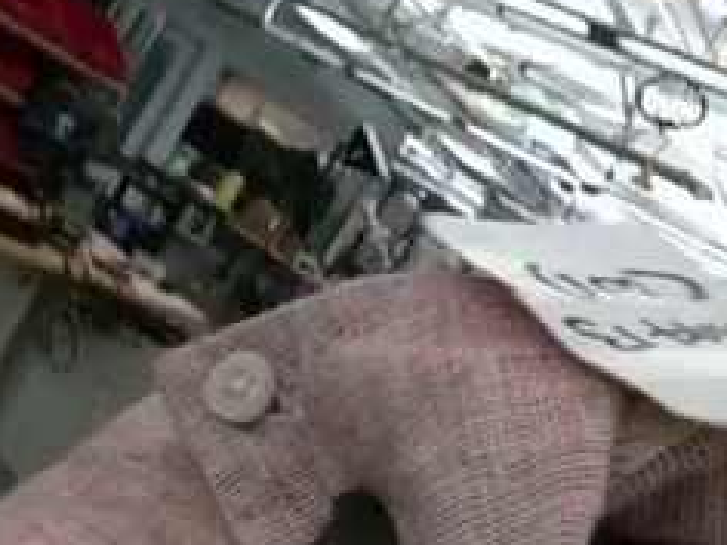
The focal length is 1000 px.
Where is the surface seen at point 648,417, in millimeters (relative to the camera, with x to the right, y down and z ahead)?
(27, 14, 96)

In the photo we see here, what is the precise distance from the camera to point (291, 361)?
109mm

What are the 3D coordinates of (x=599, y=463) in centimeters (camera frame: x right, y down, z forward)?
(2.1, 1.7, 8.8)

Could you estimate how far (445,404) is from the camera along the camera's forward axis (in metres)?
0.09

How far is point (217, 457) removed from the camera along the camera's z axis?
10.6 cm

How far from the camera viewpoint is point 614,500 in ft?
0.31

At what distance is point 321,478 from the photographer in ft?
0.34

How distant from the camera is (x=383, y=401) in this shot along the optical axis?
0.319 ft

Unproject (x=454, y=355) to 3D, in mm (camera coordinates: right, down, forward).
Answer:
(9, 8, 98)

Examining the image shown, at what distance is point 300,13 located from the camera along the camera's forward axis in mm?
5450

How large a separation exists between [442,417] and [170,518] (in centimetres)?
3.4

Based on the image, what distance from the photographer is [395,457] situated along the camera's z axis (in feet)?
0.31

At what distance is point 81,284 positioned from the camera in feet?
9.31
